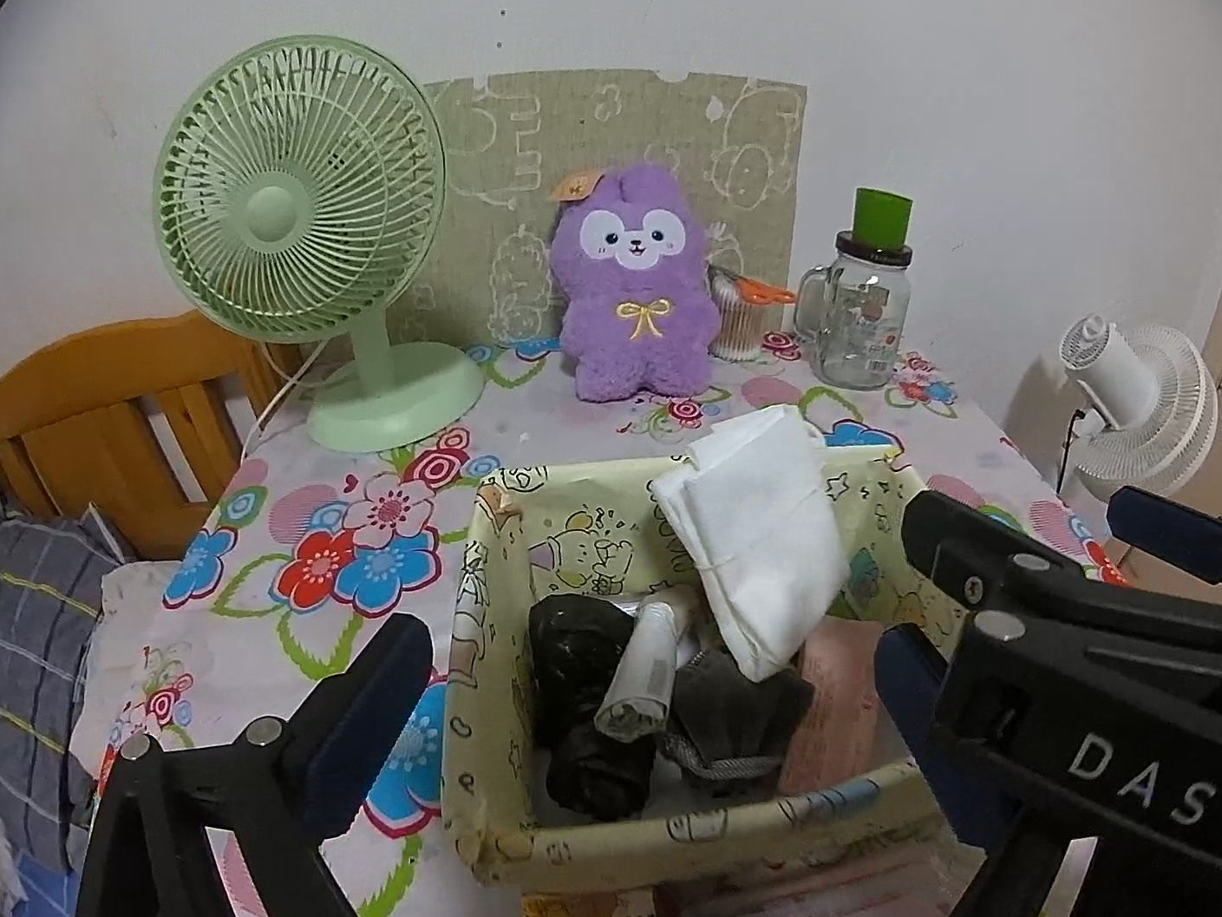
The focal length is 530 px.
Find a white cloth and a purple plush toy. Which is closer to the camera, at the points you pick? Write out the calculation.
White cloth: at (753, 512), depth: about 18.6 cm
Purple plush toy: at (642, 320), depth: about 42.2 cm
Depths: 18.6 < 42.2
Closer: white cloth
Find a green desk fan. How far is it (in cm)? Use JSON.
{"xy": [299, 191], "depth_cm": 22.9}
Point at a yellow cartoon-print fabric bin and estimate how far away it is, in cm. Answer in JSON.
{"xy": [584, 527], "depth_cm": 23.5}
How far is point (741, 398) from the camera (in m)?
0.46
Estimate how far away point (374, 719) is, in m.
0.08
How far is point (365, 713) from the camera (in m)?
0.08
